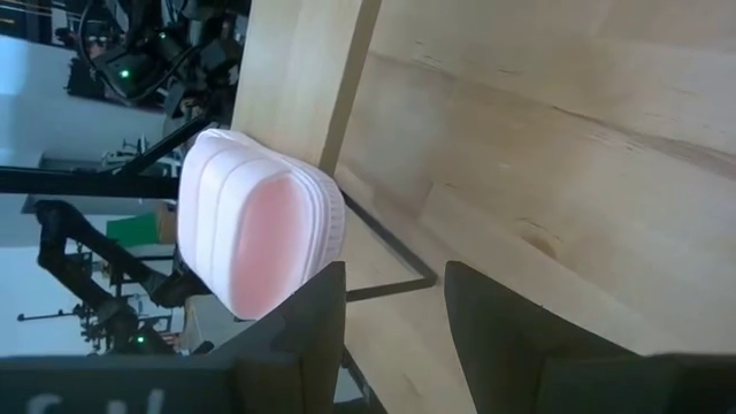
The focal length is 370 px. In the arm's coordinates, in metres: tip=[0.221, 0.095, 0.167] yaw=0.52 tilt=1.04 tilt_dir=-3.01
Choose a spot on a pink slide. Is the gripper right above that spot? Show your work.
Pink slide: pixel (261, 205)
Going straight down, the gripper lands at: (654, 237)
Gap right in the image: about -0.102 m
Gap up in the image: about 0.018 m
Image right, in the arm's axes = (cos(yaw), sin(yaw)) = (cos(0.52), sin(0.52)) = (0.868, 0.497)
Image up, in the arm's axes = (-sin(yaw), cos(yaw)) = (-0.497, 0.868)
Move = gap right * image right + gap up * image up = -0.102 * (0.868, 0.497) + 0.018 * (-0.497, 0.868) = (-0.097, -0.035) m
New position = tip + move = (0.221, 0.095) + (-0.097, -0.035) = (0.124, 0.060) m
Distance to move = sqrt((-0.097)^2 + (-0.035)^2) = 0.103 m
Lined up (within 0.02 m)? 0.103 >= 0.02, so no
